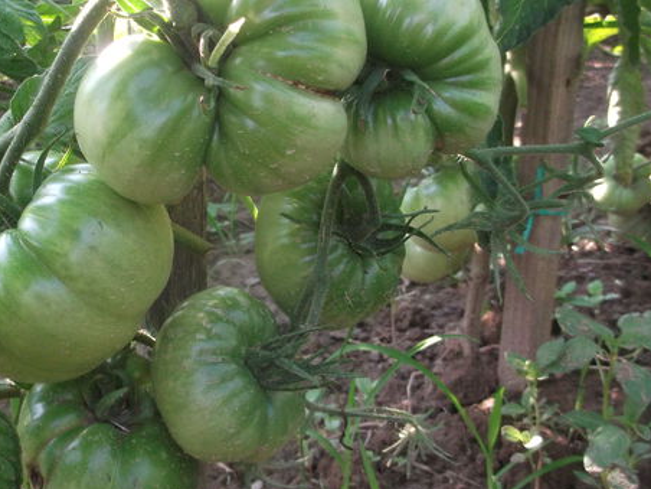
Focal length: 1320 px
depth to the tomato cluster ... 423 mm.
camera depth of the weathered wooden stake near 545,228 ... 888 mm.
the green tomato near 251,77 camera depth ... 421 mm.
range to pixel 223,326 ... 504 mm.
